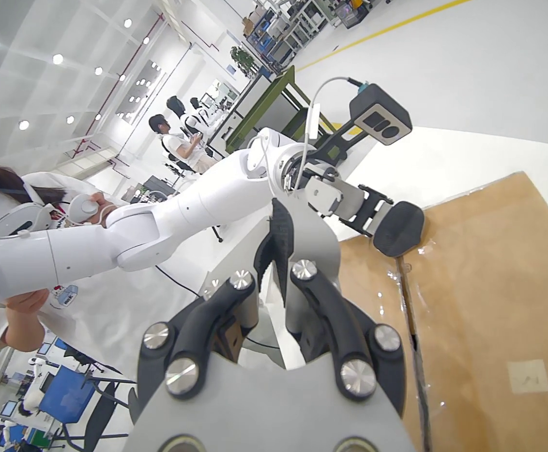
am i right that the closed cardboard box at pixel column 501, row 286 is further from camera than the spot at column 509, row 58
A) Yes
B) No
B
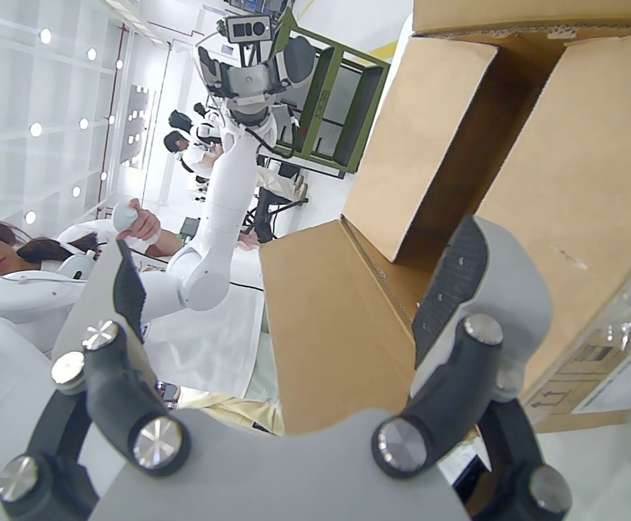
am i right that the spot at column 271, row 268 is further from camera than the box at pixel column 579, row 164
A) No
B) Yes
B
